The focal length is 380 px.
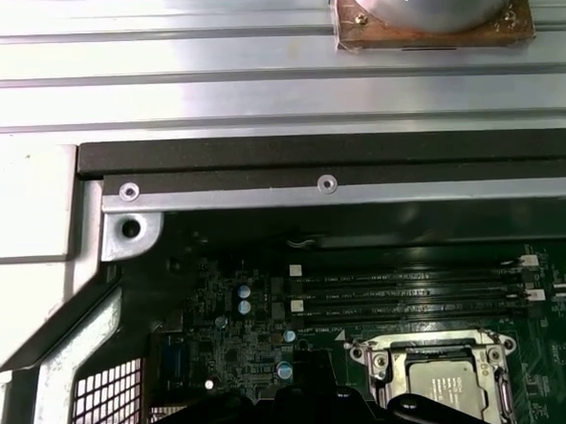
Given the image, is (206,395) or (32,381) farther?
(206,395)

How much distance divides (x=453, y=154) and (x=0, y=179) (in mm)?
115

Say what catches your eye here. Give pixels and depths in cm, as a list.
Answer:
- circuit board (219, 318): 22.9 cm
- closed cpu cover (428, 345): 22.6 cm

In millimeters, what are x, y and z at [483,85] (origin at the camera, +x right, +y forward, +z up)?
(158, 297, 100)

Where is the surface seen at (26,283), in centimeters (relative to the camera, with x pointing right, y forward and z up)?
(-6.2, 9.1, -1.7)

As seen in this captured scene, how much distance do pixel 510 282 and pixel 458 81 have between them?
0.525ft

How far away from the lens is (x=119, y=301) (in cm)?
10.4

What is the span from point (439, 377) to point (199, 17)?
313 mm

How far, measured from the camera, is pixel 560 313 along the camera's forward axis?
235mm

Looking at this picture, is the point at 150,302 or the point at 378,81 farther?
the point at 378,81

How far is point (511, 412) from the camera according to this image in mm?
215

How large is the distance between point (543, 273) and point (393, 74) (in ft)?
0.58

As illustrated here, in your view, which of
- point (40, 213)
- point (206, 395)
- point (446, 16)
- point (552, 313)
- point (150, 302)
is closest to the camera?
point (40, 213)

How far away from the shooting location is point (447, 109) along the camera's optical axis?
0.956 feet

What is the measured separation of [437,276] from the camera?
0.778ft

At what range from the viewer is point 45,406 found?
9.7 cm

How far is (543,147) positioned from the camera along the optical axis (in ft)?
0.32

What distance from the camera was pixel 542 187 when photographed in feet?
0.32
